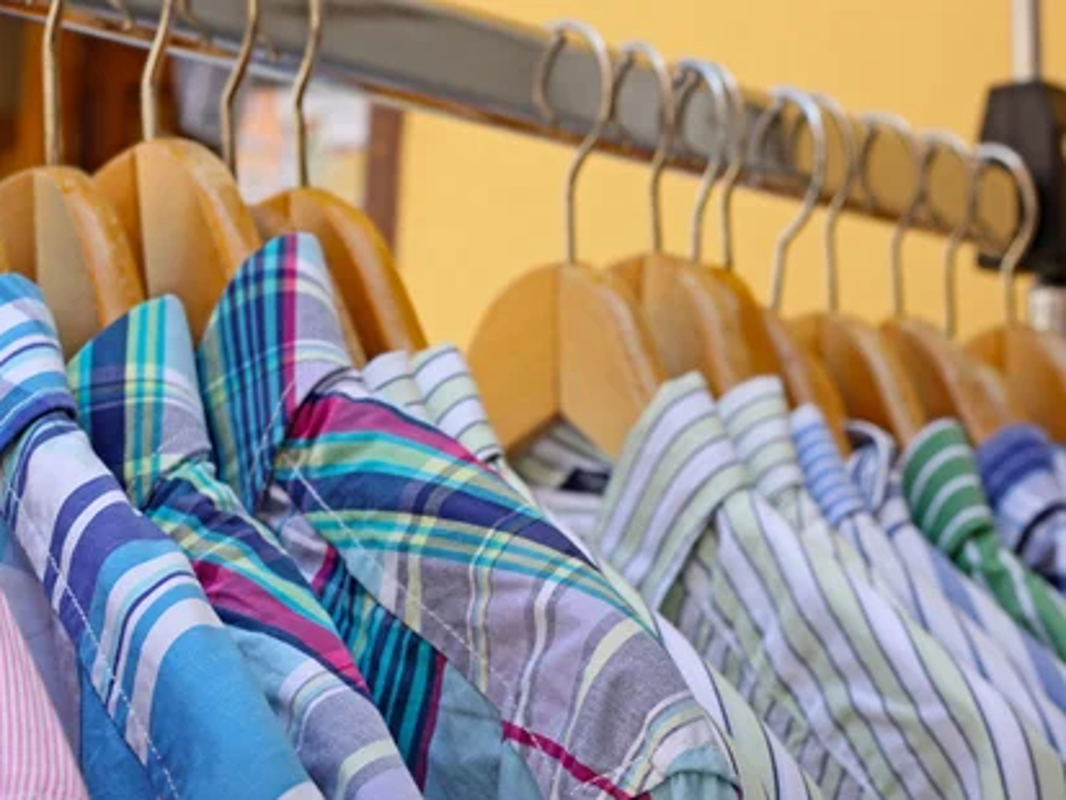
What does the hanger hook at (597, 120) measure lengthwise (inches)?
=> 3.3
